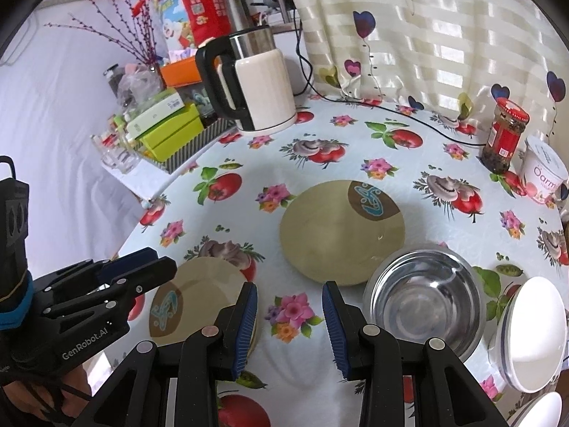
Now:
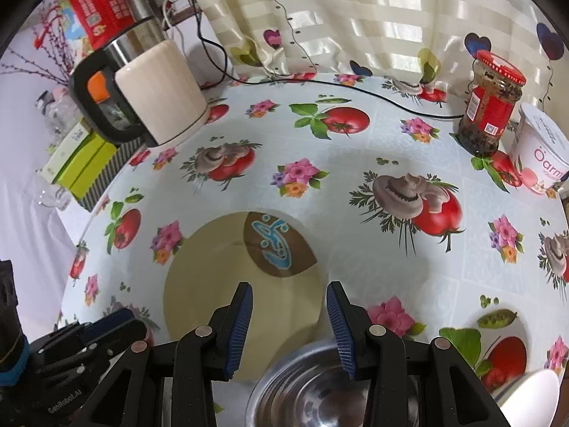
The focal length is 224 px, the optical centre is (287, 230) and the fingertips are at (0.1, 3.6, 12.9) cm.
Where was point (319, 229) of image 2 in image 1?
[396, 198]
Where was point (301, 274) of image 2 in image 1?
[390, 218]
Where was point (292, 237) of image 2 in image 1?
[383, 197]
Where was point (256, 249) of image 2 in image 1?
[357, 203]
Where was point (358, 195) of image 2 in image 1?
[418, 183]
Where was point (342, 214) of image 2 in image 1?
[409, 193]
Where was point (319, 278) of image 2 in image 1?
[402, 220]
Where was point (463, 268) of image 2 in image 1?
[484, 234]
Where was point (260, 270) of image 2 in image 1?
[360, 216]
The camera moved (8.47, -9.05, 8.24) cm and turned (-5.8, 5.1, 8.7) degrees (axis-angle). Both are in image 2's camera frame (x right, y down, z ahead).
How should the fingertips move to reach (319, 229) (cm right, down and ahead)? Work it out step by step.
Match in image 1: (396, 198)
Lens distortion: too large to triangulate
Depth by eye: about 20.4 cm
Right of the camera = (x - centre x) * depth / focal length = (319 - 287) * 20.4 / 224 = 2.9 cm
Down from the camera = (y - centre y) * depth / focal length = (229 - 230) * 20.4 / 224 = -0.1 cm
Offset = (right, down, depth) - fingertips = (2.9, -0.1, 20.4) - (0.1, 3.6, 12.9) = (2.8, -3.7, 7.5) cm
Between the fingers? no
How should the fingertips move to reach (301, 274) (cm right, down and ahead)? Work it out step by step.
Match in image 1: (390, 218)
Lens distortion: small
With the camera's turn undone = (390, 218) rotated by (5.8, -5.1, -8.7) degrees = (363, 182)
Disparity in y = 182 - 274 = -92 px
Pixels from centre = 182 - 230 = -48 px
Depth = (focal length * move down - pixels from centre * move ahead) / disparity = (224 * (-9.05) - (-48) * 8.24) / (-92) = (-2027.2 - (-395.52)) / (-92) = -1631.68 / (-92) = 17.7 cm
Right of the camera: about 1.2 cm
Down from the camera: about 3.6 cm
Offset = (right, down, depth) - fingertips = (1.2, 3.6, 17.7) - (0.1, 3.6, 12.9) = (1.1, 0.0, 4.8) cm
Between the fingers? no
